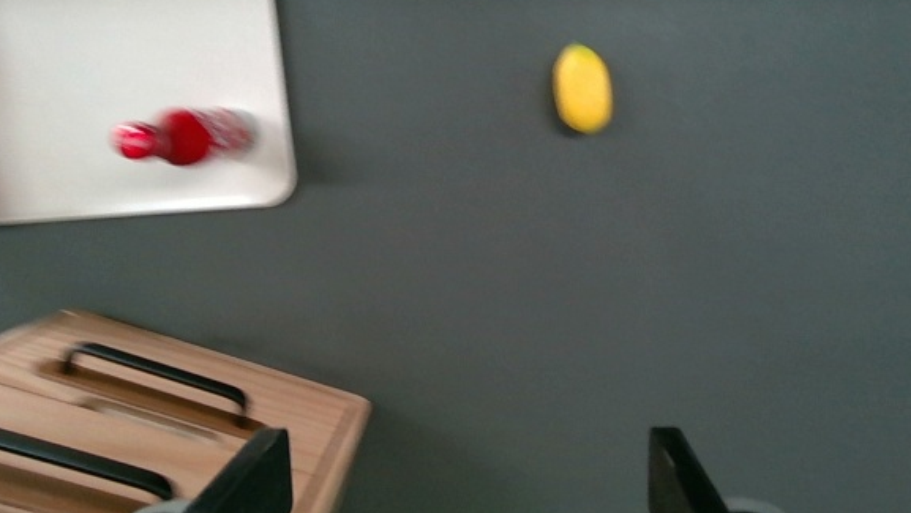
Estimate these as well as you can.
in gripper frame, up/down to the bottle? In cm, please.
up by 8.6 centimetres
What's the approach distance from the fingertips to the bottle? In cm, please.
33.6 centimetres
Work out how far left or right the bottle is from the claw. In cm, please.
left by 24.0 centimetres
